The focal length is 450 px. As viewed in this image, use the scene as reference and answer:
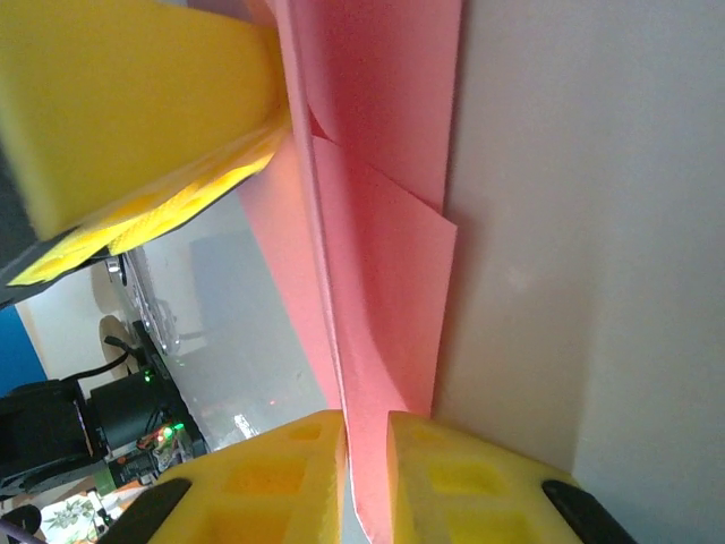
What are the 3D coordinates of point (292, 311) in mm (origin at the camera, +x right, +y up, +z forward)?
(-20, -11, 130)

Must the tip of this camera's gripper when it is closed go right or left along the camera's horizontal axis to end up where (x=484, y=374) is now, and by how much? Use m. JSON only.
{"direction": "right", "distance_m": 0.019}

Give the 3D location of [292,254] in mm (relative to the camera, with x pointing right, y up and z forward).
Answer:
(-18, 5, 116)

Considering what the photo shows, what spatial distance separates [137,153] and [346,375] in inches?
2.55

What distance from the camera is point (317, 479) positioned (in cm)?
6.4

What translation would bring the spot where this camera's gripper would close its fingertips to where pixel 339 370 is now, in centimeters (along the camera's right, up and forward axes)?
(-0.6, 1.0, 1.2)

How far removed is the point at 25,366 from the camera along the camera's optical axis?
0.653m

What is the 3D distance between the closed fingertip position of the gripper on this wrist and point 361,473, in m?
0.024

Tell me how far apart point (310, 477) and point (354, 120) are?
0.057m

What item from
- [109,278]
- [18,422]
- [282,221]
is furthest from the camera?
[109,278]

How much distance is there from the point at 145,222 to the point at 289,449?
0.053 meters

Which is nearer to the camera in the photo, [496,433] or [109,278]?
[496,433]

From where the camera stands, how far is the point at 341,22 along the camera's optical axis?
71 millimetres

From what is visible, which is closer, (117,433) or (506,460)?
(506,460)

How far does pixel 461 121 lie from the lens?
2.39 inches

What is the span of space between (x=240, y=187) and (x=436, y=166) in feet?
0.273

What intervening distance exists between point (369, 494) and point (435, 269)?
0.071 m

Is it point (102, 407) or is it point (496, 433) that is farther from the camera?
point (102, 407)

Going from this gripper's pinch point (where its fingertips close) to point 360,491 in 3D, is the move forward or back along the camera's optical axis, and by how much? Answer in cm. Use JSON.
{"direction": "forward", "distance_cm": 2.1}

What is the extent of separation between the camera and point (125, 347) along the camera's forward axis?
0.487 m

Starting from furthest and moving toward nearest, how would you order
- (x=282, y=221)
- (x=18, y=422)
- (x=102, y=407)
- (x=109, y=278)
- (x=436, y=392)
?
(x=109, y=278) > (x=102, y=407) > (x=18, y=422) > (x=282, y=221) > (x=436, y=392)

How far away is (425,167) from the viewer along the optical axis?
2.66 inches

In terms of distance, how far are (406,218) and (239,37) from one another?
3.7cm

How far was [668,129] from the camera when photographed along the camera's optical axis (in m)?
0.042

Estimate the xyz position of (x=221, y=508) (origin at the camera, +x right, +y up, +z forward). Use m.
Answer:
(-0.018, -0.031, 0.058)

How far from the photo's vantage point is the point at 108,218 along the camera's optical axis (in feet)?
0.214

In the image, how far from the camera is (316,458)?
70mm
